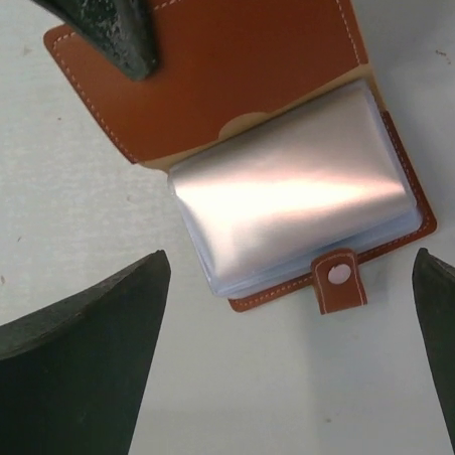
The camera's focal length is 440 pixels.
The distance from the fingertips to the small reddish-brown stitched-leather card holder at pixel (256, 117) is six centimetres.
